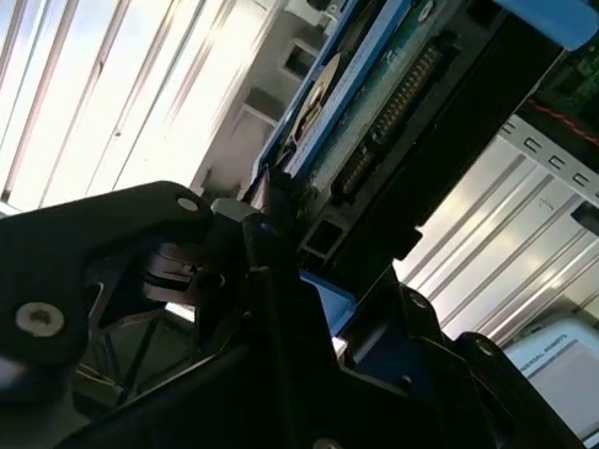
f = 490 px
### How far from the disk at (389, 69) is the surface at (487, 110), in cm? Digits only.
2.8

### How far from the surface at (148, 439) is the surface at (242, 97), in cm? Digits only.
43.4

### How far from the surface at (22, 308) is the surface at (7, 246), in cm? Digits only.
1.4

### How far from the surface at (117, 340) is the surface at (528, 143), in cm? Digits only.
156.2

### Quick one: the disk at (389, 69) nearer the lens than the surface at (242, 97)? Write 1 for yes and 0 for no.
1

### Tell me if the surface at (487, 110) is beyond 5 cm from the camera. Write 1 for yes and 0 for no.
1

